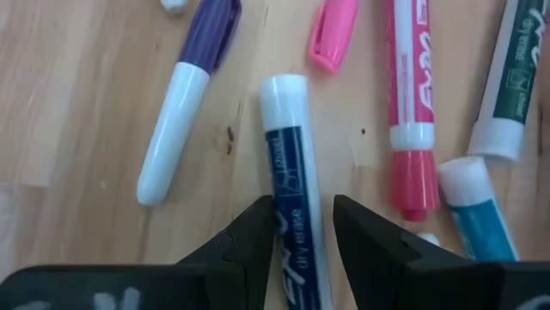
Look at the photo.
the surface at 505,203 observed depth (inches)	5
depth at the surface at 413,102 (inches)	4
range to the surface at 197,239 (inches)	4
depth at the surface at 448,145 (inches)	5
depth at the surface at 406,207 (inches)	4
